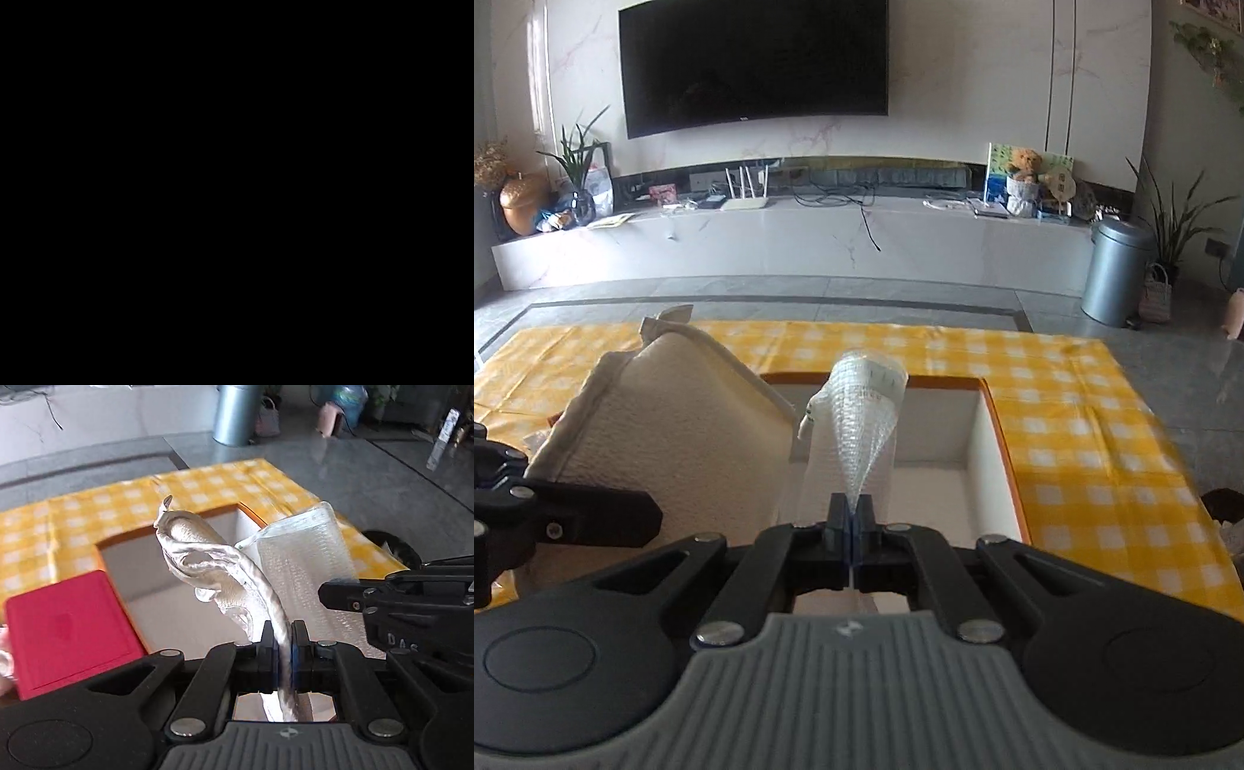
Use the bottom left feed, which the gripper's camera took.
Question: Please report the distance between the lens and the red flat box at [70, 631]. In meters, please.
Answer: 0.265 m.

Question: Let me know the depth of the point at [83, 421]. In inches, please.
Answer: 57.9 in.

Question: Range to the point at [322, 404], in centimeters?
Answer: 248.9 cm.

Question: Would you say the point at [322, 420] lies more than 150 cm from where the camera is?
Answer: Yes.

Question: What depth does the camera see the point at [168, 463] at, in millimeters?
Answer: 1588 mm.

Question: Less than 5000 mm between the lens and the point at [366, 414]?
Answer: Yes.

